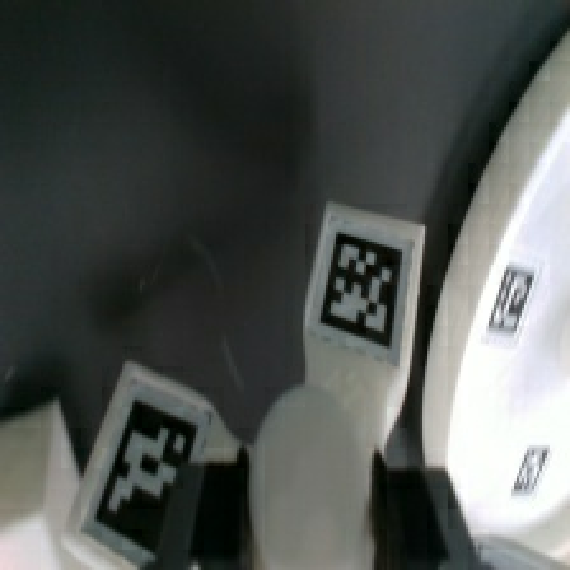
The depth of point <77, 103> is 0.113 metres.
Point <543, 161> lies at roughly 0.151 metres from the camera.
Between point <517, 141> and point <398, 268>, the one that comes first in depth is point <398, 268>.
